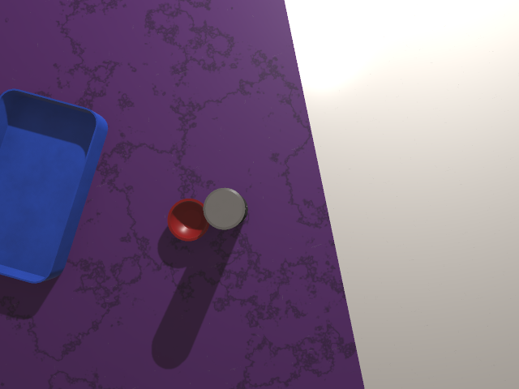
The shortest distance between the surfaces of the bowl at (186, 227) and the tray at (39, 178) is 17.4cm.
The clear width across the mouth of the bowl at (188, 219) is 7.1cm.
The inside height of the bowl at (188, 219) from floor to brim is 2.3cm.
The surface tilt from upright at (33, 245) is 90 degrees.
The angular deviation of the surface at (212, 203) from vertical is 90 degrees.
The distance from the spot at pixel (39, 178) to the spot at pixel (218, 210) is 39.8cm.
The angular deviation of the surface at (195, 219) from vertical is 90 degrees.
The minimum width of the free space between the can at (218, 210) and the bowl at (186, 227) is 0.7cm.
